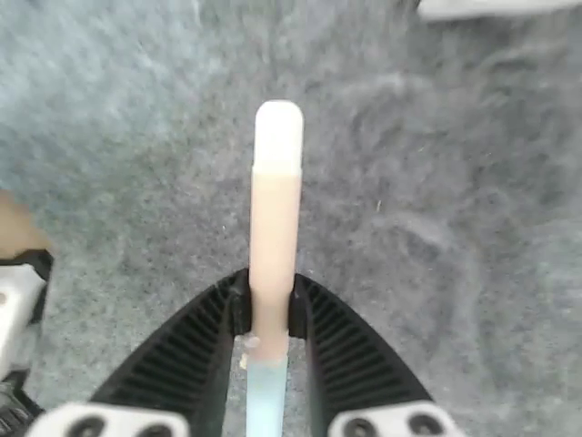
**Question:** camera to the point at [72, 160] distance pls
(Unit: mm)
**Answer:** 150 mm

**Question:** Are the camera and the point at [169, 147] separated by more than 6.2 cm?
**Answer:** yes

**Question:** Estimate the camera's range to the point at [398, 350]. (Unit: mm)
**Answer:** 170 mm

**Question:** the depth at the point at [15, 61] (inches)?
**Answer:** 5.5 in

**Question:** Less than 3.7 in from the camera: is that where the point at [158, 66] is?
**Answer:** no

